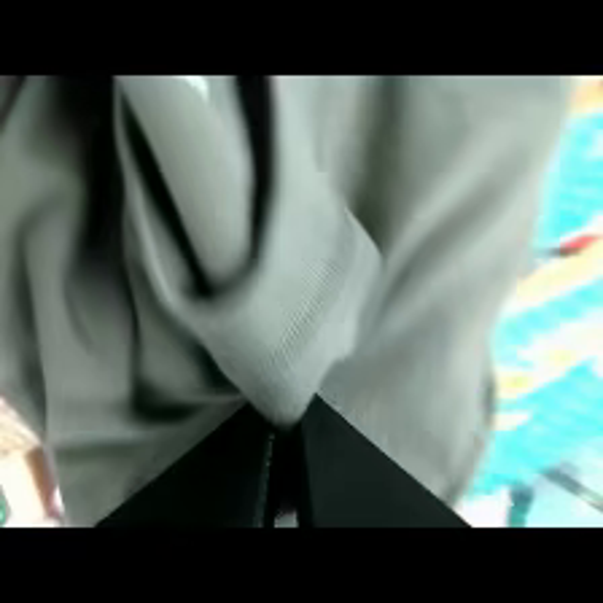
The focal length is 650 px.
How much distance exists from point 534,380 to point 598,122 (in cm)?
11.9

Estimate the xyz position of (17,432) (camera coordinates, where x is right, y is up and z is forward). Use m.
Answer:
(-0.089, -0.040, 0.217)

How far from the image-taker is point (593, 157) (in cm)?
24.5

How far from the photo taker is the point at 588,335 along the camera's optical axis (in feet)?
0.971

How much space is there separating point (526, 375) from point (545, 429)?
0.137 ft

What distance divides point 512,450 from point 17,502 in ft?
0.741

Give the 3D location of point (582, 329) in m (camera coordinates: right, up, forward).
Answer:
(0.137, -0.008, 0.293)

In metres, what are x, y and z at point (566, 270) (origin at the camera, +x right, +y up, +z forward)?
(0.120, 0.017, 0.271)

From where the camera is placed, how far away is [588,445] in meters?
0.338

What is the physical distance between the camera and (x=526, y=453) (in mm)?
323

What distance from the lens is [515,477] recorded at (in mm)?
329

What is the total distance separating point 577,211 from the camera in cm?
25.6

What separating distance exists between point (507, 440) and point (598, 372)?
55 mm

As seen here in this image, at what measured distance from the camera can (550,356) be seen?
0.966ft

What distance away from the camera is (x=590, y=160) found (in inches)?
9.67

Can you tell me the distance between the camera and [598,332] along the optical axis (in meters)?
0.297
